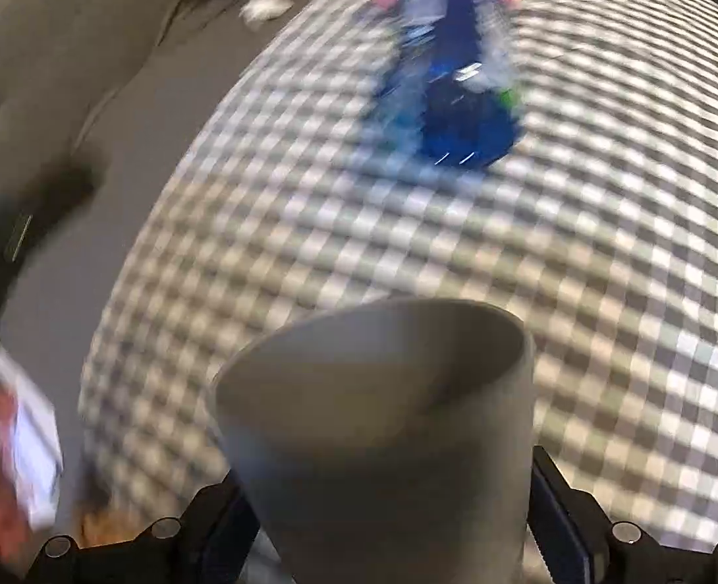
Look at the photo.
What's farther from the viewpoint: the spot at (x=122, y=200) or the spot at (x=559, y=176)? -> The spot at (x=122, y=200)
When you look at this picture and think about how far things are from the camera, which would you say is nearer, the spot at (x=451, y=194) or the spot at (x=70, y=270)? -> The spot at (x=451, y=194)
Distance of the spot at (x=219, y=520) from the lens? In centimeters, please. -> 7.5 cm
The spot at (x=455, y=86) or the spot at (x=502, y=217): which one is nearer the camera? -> The spot at (x=455, y=86)
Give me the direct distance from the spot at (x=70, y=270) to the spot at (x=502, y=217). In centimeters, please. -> 66.6 cm
